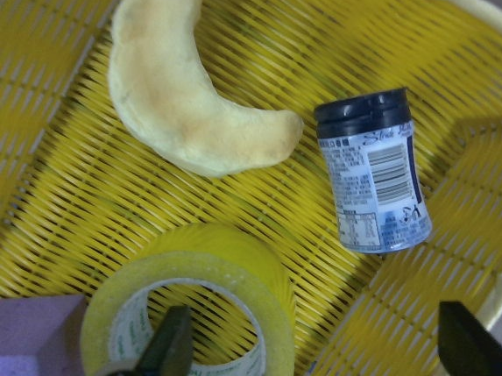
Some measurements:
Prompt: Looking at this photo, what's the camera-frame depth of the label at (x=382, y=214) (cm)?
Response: 19.7 cm

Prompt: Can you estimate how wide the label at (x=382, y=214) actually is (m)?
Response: 0.042 m

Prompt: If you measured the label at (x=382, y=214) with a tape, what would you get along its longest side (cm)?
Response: 5.9 cm

